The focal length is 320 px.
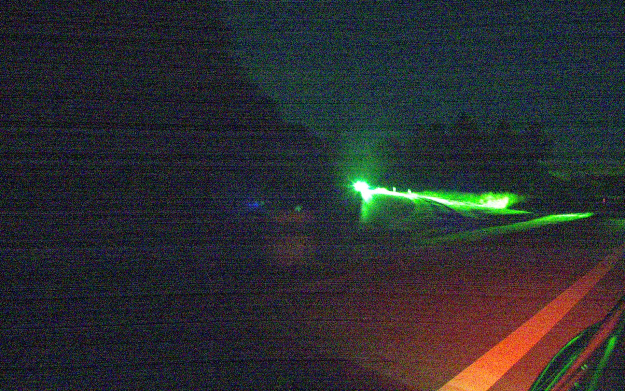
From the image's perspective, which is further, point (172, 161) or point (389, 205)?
point (389, 205)

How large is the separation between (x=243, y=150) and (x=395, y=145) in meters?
64.9

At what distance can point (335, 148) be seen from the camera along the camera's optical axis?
42.8m

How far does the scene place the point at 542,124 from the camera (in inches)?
2696

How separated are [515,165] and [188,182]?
6971cm

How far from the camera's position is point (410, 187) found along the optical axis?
72.9 meters

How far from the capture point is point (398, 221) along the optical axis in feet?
52.3

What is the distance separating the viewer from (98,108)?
12.4 meters

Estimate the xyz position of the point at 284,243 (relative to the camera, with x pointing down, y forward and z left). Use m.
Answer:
(1.54, 9.97, 0.73)

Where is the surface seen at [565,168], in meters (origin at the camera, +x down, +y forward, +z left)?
(-4.80, 70.69, -56.19)

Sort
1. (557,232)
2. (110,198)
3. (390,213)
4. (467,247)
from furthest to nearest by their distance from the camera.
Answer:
(390,213) → (110,198) → (557,232) → (467,247)

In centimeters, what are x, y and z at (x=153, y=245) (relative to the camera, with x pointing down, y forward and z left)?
(162, 1006, 483)

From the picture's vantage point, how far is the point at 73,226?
10.7m

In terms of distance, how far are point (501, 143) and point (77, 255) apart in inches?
3135

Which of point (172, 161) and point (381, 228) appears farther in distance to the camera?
point (172, 161)

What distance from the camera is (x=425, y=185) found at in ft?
236

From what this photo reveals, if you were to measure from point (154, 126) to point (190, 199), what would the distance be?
4.43m

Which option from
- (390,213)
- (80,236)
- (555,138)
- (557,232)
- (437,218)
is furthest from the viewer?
(555,138)

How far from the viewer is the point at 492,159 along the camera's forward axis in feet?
219

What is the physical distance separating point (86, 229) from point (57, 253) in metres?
1.87

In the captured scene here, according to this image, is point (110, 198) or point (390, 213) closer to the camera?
point (110, 198)

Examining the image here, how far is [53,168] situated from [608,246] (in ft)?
59.2

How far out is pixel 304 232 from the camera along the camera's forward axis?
1284 centimetres
